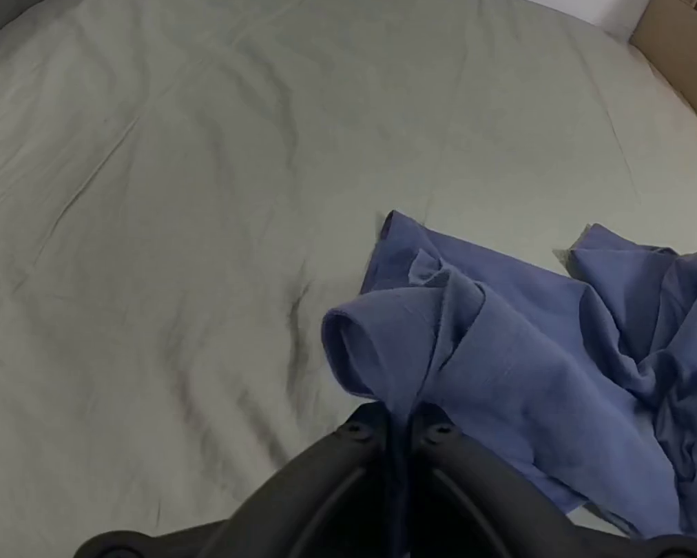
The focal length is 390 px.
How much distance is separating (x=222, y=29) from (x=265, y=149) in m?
0.26

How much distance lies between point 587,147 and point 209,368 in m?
0.43

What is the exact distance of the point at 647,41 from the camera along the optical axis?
0.71 metres

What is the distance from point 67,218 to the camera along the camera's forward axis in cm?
24.0

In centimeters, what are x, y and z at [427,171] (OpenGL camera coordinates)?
(6.3, 8.7, -30.4)

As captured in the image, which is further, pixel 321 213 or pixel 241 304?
pixel 321 213

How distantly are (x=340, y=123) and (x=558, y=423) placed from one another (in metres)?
0.28

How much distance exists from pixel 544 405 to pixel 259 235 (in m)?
0.19

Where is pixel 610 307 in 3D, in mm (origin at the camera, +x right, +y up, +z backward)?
(182, -24, -233)

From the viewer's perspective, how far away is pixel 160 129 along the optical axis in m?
0.30

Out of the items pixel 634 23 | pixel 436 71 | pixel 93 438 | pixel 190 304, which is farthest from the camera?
pixel 634 23

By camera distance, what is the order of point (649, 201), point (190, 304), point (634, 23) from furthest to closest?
point (634, 23), point (649, 201), point (190, 304)

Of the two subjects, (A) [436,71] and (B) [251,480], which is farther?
(A) [436,71]

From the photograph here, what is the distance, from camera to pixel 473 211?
28.4cm

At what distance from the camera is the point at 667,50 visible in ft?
2.09

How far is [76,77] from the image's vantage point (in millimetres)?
339

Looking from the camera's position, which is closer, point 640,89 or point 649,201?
point 649,201

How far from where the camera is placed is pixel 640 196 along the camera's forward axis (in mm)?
331

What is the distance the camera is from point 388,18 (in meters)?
0.49

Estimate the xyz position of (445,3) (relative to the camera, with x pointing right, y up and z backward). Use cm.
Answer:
(16.5, 50.6, -58.4)

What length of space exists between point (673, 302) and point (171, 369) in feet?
1.07

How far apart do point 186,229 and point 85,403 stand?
126mm

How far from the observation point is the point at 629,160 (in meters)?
0.37
